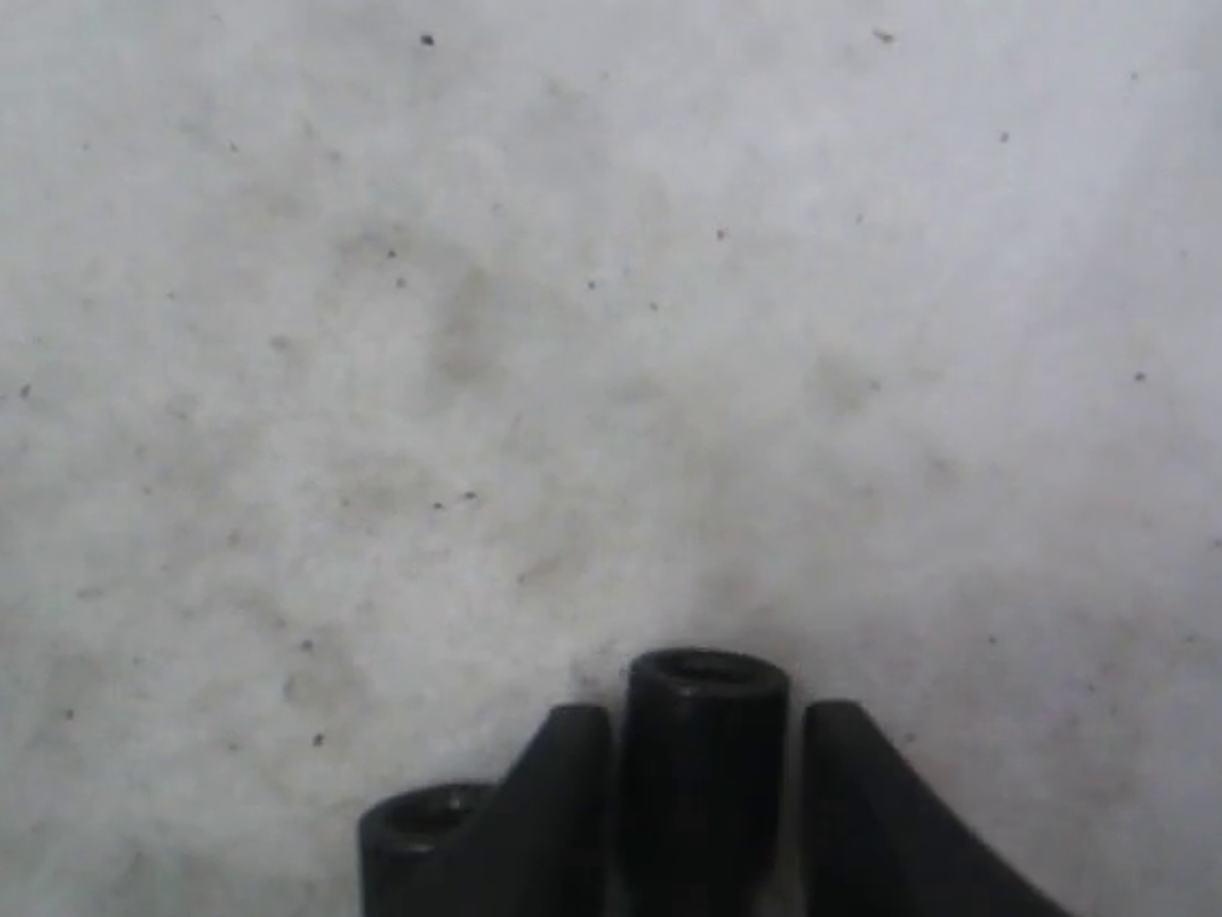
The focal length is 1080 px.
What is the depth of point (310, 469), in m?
0.122
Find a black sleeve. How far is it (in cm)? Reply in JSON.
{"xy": [703, 851], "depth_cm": 11.0}
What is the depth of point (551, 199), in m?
0.121
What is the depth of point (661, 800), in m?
0.111
